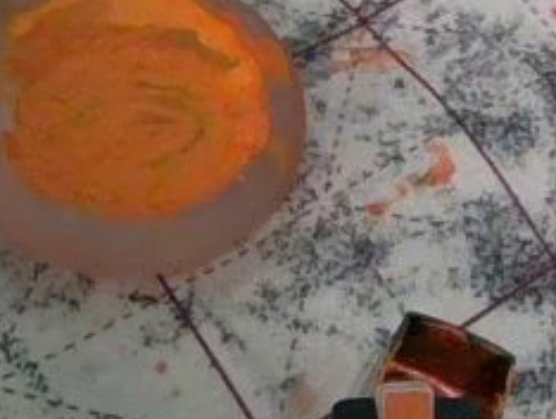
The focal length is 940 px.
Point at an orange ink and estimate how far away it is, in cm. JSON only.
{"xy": [141, 115], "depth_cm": 25.8}
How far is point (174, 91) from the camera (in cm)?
26.4
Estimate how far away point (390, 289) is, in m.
0.254
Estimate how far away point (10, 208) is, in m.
0.238
